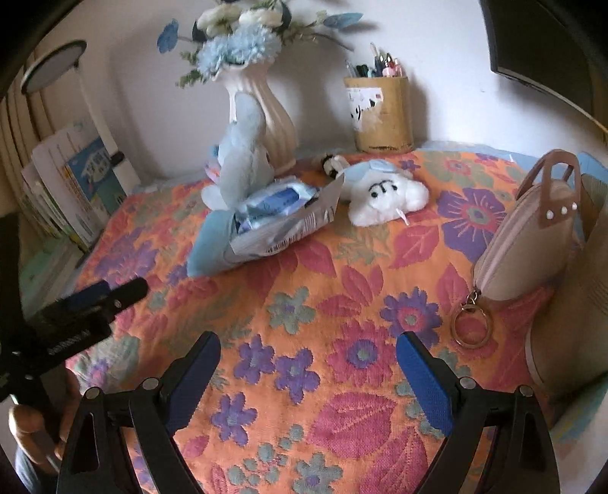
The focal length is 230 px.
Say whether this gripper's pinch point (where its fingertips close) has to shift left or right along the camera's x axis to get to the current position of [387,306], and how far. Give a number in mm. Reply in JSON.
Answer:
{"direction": "right", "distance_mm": 52}

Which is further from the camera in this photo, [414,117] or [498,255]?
[414,117]

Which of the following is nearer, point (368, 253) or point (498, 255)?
point (498, 255)

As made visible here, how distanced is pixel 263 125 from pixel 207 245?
0.405ft

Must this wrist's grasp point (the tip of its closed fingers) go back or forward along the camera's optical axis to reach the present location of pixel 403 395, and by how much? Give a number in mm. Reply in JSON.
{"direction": "back", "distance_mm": 23}

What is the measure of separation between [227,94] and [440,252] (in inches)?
16.50

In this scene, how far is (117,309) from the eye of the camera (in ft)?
0.423

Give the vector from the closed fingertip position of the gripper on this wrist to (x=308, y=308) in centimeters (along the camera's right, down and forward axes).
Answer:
(0.0, -1.0, 3.0)

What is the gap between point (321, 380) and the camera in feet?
0.405

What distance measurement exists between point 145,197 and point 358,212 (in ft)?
1.403

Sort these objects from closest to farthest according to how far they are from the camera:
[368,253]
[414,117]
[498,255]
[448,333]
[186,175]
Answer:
[498,255]
[448,333]
[368,253]
[414,117]
[186,175]

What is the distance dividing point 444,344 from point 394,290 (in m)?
0.052

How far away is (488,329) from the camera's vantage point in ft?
0.375

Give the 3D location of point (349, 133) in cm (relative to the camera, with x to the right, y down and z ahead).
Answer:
(7.4, -23.8, 35.7)

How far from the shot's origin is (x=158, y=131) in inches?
14.54

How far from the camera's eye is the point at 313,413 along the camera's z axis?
11.1 centimetres

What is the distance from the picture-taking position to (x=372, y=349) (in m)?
0.130

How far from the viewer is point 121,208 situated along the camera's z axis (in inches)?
14.22

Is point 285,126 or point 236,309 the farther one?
point 285,126

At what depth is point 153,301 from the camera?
0.644 ft

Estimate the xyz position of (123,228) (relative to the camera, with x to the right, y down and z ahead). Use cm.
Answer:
(-34.9, -7.7, 34.0)

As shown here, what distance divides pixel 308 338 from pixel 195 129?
45.5cm

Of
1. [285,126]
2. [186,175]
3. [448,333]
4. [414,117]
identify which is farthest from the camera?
[186,175]

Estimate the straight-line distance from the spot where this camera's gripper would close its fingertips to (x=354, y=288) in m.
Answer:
0.051

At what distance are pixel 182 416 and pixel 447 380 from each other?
0.319 feet

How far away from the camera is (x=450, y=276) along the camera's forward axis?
14.9 cm

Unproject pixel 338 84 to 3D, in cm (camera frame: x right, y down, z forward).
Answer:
(5.1, -30.0, 29.1)
